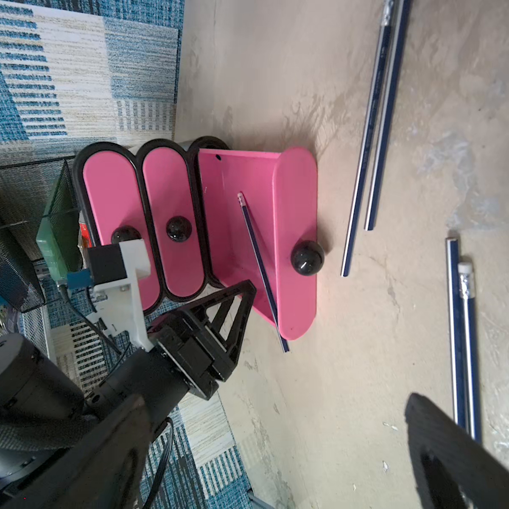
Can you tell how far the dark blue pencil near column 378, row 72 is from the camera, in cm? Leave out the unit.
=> 19
